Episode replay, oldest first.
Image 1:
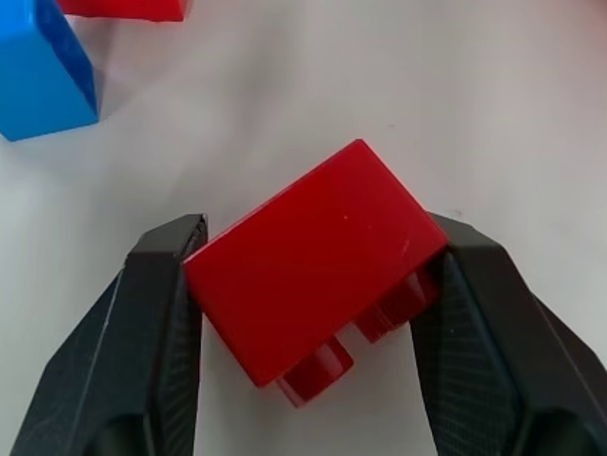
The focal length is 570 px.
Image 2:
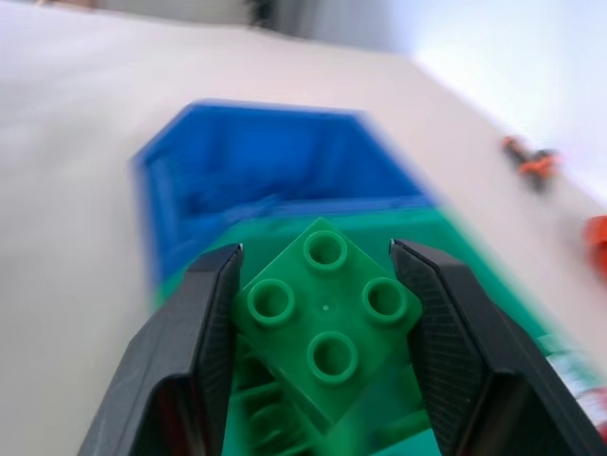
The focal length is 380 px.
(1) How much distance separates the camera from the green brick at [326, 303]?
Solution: around 7.8 cm
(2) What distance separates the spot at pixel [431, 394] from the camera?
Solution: around 7.3 cm
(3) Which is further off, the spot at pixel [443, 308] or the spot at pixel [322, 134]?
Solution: the spot at pixel [322, 134]
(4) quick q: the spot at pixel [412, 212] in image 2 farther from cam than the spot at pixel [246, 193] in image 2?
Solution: nope
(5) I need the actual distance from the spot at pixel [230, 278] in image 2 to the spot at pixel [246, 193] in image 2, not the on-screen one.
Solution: around 22.7 cm
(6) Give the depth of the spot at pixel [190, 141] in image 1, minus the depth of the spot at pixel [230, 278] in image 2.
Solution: 3.1 cm
